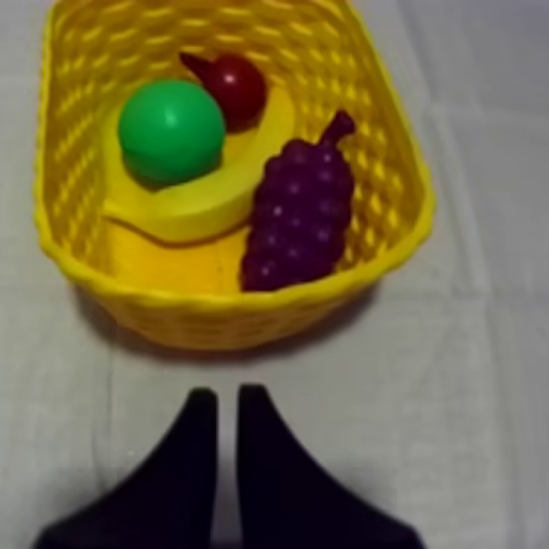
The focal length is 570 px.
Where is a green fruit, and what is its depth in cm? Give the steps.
Pixel: (170, 129)
Edge pixels: (118, 132), (224, 132)
Span in pixels = 224 - 118 = 106 px
True span ≈ 6.1 cm
Depth = focal length · true span / span in pixels = 570 · 6.1 / 106 = 32.8 cm
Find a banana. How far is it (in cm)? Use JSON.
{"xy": [187, 212], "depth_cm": 31.3}
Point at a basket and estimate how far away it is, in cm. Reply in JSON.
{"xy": [116, 41], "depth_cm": 32.7}
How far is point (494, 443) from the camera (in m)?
0.306
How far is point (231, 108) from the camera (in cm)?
34.7
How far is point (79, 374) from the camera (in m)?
0.299
